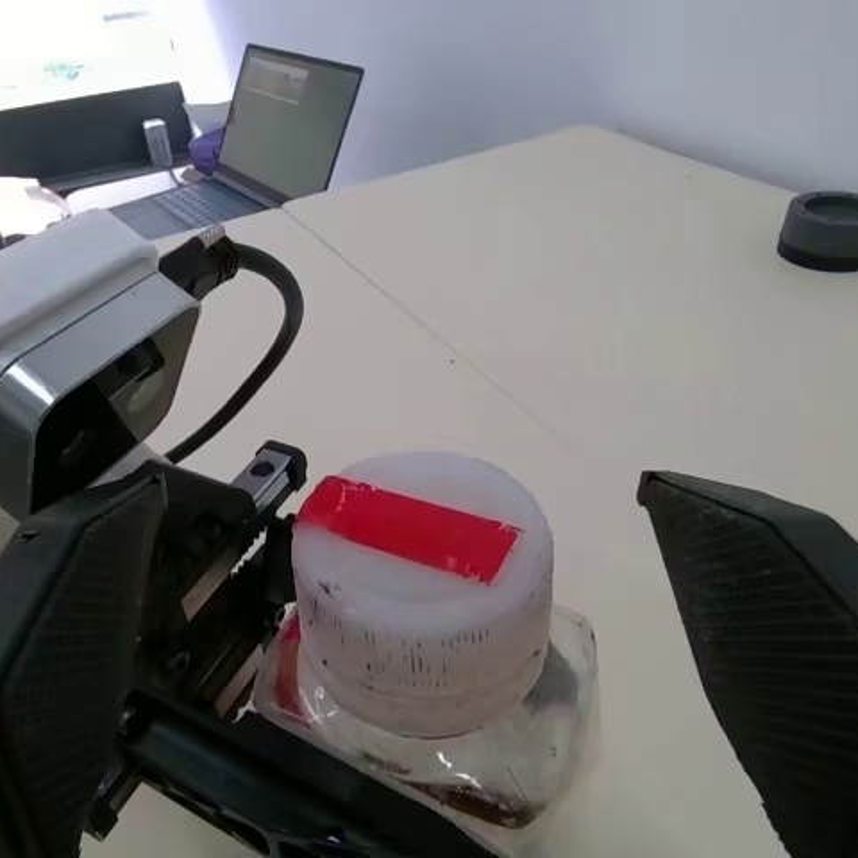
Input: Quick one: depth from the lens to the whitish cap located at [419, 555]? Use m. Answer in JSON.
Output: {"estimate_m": 0.100}
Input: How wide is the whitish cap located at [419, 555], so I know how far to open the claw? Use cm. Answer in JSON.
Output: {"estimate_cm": 3.7}
